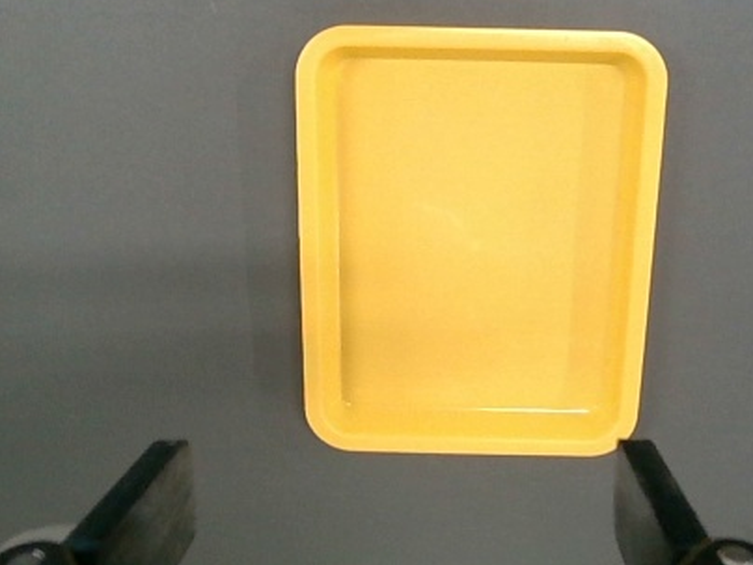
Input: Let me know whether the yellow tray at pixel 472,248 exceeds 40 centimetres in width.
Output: no
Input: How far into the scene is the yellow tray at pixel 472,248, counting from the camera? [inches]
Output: 22.4
